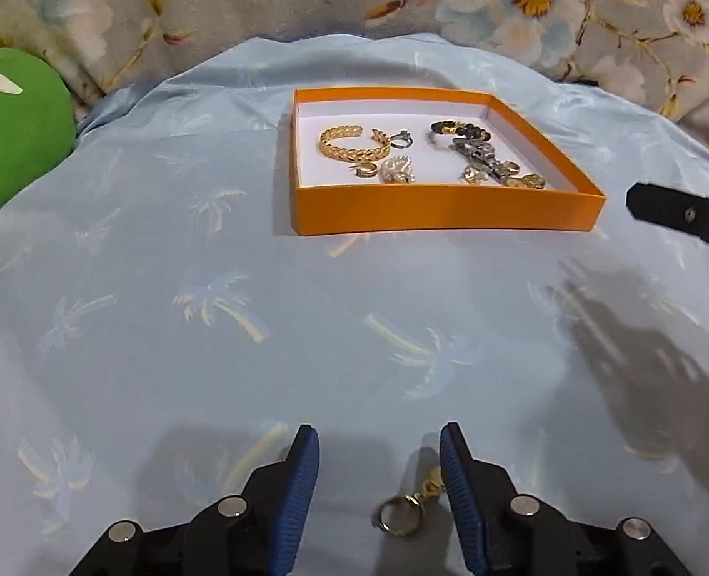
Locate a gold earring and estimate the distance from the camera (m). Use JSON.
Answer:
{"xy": [406, 508], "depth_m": 0.109}

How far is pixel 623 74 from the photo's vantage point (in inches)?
17.55

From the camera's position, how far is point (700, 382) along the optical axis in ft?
0.470

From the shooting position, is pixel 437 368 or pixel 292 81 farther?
pixel 292 81

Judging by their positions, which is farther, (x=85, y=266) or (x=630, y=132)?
(x=630, y=132)

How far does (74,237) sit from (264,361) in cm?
18.7

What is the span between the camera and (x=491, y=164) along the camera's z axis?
0.930 feet

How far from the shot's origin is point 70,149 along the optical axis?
13.98 inches

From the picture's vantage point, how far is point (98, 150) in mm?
296

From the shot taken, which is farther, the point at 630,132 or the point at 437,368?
the point at 630,132

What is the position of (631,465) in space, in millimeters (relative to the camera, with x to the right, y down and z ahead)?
(114, 70, 115)

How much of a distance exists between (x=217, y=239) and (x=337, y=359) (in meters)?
0.111

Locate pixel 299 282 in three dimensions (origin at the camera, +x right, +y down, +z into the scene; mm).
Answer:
(-27, -3, 188)

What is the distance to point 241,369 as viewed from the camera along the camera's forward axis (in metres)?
0.149

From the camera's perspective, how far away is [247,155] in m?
0.293

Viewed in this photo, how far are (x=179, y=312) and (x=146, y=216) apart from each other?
0.343 ft

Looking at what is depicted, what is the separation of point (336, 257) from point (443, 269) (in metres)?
0.056

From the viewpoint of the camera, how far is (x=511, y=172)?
28.2 centimetres
